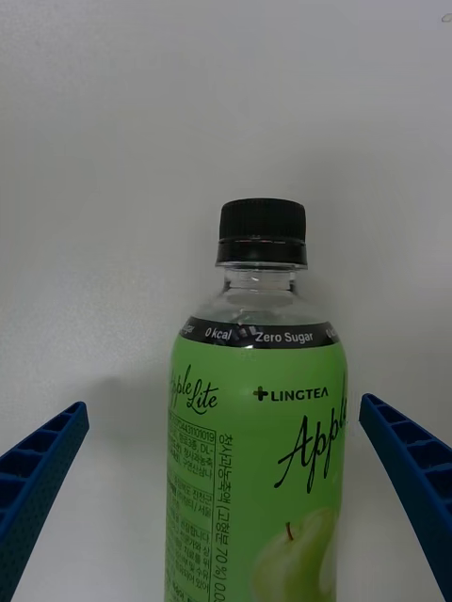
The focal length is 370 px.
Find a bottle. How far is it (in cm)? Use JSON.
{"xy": [255, 451], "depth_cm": 10.5}
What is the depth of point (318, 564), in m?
0.113
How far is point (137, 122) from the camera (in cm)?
15.7
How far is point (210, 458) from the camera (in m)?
0.108
